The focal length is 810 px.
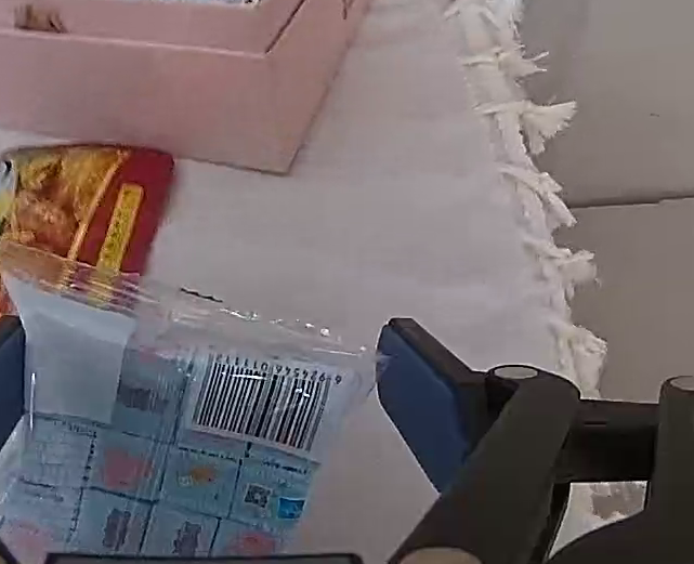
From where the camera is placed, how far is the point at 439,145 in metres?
0.291

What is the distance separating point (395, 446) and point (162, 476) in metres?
0.100

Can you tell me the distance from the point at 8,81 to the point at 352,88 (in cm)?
13.6

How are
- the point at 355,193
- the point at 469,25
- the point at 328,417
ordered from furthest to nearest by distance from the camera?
the point at 469,25 > the point at 355,193 > the point at 328,417

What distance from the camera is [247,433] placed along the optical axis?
12.6 centimetres

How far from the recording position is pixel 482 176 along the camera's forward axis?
0.281 m

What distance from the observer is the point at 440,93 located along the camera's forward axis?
12.25 inches

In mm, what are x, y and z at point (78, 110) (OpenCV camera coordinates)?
(-100, -63, 285)

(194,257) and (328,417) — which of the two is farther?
(194,257)

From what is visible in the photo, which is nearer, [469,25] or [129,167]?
[129,167]

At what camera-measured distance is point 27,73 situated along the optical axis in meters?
0.277

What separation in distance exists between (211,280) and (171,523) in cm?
13.4

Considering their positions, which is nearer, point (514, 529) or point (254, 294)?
point (514, 529)

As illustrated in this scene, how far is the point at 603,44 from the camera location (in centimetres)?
46.4

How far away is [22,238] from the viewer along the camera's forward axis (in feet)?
0.815

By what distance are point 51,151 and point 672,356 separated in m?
0.263

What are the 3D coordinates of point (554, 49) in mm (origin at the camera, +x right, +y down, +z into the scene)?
(130, -136, 466)

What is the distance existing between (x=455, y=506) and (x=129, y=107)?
23.8 cm

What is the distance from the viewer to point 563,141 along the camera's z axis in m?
0.425

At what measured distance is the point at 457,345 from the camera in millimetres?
237

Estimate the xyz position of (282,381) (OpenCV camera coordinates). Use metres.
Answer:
(-0.010, 0.016, 0.125)

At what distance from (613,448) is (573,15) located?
1.471 feet

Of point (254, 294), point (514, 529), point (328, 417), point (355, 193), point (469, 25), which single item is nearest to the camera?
point (514, 529)
